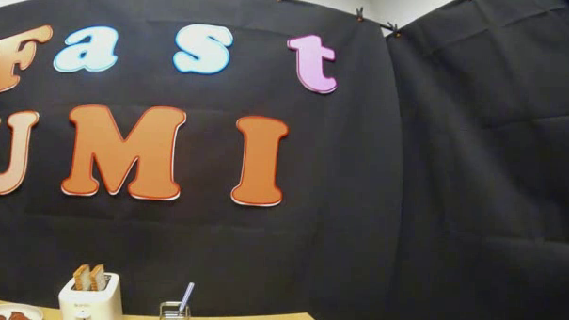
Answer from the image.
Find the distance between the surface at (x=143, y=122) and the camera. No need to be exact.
0.82m
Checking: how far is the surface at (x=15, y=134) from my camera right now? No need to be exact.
0.69m
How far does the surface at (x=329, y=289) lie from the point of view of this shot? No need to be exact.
0.90m
